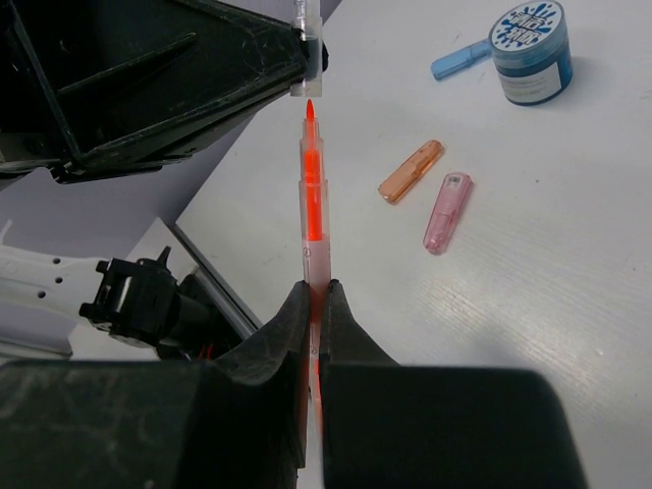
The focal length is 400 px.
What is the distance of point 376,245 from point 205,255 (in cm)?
29.1

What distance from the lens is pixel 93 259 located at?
40.6cm

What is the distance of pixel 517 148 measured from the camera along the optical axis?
38.7cm

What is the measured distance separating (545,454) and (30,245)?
0.764m

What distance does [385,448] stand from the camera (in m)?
0.030

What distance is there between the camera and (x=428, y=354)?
1.139 feet

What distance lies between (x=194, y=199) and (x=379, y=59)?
37.7 centimetres

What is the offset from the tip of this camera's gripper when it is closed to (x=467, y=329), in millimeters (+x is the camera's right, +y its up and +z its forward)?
(118, -55, 189)

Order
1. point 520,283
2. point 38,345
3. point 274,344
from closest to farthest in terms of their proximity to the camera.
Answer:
point 274,344 < point 520,283 < point 38,345

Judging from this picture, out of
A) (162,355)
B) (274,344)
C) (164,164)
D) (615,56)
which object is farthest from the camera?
(162,355)

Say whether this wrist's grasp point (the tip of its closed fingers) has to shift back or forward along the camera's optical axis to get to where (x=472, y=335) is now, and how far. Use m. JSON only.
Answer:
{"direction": "forward", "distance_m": 0.185}

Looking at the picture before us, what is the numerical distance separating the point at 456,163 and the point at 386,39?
0.277m

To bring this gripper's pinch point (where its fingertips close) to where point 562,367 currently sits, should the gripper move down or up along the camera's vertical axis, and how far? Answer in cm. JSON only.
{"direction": "down", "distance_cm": 7.2}

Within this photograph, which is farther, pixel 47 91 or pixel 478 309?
pixel 478 309

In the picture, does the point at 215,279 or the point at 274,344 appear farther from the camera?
the point at 215,279

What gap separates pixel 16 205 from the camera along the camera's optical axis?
1.912 feet

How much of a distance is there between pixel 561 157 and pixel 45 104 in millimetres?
378

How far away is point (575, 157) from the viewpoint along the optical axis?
1.152 ft

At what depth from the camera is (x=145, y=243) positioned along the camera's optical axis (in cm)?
69.7

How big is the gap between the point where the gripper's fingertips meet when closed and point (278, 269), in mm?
354

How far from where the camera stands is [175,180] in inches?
27.85

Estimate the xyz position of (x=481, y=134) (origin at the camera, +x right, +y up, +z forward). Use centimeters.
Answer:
(15.3, 11.2, 41.7)

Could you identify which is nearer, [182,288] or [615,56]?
[615,56]

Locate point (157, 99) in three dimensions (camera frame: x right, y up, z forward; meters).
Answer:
(-0.058, 0.046, 0.129)

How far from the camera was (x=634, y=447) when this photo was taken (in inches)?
9.80

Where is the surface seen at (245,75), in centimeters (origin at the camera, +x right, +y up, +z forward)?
(-2.7, 5.0, 11.9)

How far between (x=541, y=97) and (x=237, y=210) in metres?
0.418
